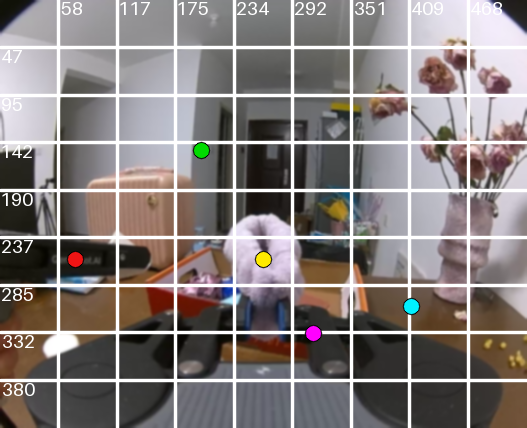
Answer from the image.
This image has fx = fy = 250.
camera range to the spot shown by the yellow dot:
14 cm.
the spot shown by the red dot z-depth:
10 cm.
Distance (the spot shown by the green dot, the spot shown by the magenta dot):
319 cm.
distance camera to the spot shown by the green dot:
294 cm.
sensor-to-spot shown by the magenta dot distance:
8 cm.
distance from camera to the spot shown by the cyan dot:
44 cm.
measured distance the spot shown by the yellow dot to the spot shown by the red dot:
10 cm.
